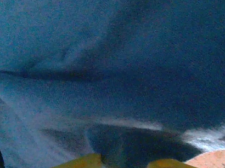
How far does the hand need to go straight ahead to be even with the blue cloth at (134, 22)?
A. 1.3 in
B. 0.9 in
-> B.
